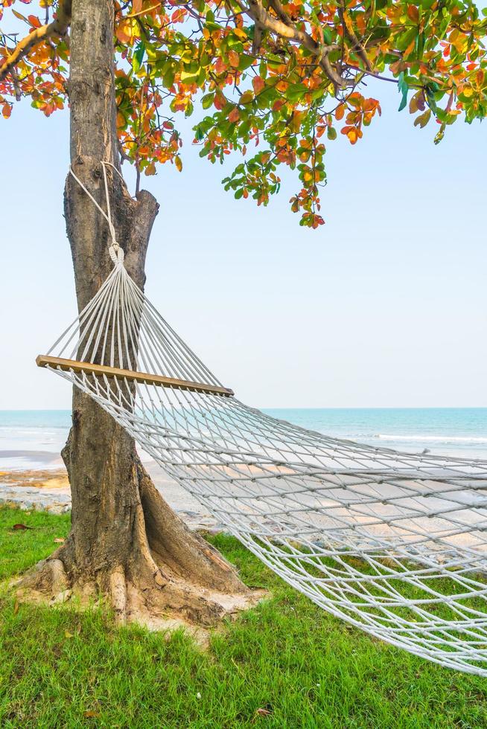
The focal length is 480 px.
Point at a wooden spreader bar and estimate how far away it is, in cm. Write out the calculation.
Pixel: (131, 375)
Edge pixels: (36, 360), (232, 393)
Size in the image = sqrt((232 - 36)^2 + (393 - 360)^2) = 199 px
Actual size: about 88.0 cm
Distance = focal length * actual size / size in the image = 480 * 88.0 / 199 = 212.3 cm
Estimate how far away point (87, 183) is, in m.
2.474
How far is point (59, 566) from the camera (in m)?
2.423
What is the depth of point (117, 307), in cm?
230.5
